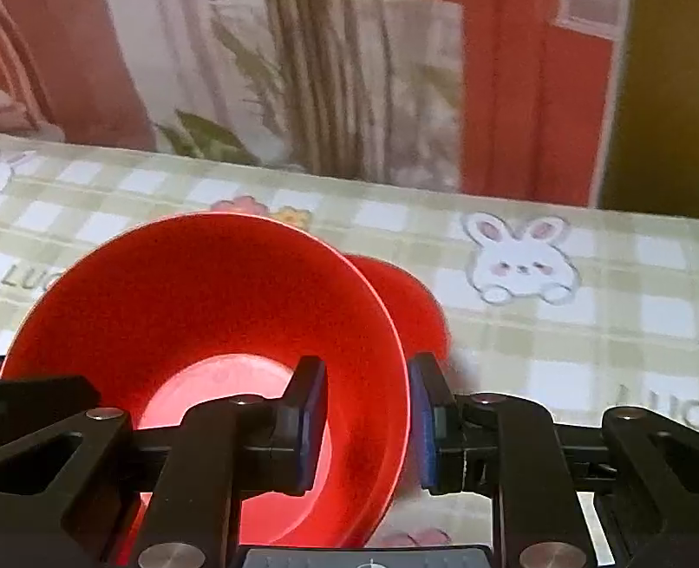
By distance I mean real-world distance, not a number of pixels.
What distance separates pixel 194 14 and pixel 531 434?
462 millimetres

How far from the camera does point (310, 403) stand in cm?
10.8

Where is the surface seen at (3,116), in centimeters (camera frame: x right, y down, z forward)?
(-36.7, -16.7, 59.9)

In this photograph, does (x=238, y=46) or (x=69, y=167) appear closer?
(x=238, y=46)

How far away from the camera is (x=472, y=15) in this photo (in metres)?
0.405

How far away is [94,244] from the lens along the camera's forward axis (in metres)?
0.453

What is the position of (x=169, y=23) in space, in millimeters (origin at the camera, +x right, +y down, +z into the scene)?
(-145, -203, 473)

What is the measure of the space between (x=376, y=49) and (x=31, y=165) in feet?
1.089

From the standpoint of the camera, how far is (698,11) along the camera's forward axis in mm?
364

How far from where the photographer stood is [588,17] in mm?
381

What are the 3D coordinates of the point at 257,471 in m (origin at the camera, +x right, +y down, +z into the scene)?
(-0.014, 0.028, 0.094)

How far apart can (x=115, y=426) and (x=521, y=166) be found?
1.439 ft

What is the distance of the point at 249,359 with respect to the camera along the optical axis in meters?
0.191

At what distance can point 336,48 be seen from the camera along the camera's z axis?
0.455m

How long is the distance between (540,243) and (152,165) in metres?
0.323

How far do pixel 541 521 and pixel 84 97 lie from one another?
59.7 cm

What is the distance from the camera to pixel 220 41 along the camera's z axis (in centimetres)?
47.5

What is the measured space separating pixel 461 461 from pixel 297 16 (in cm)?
41.3

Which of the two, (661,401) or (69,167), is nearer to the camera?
(661,401)

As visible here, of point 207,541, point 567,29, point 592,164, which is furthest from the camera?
point 592,164

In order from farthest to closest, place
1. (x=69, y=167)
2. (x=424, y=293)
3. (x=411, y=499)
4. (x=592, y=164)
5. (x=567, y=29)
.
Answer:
(x=69, y=167), (x=592, y=164), (x=567, y=29), (x=424, y=293), (x=411, y=499)

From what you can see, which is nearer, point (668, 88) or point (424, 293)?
point (424, 293)

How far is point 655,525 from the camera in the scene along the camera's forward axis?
64mm
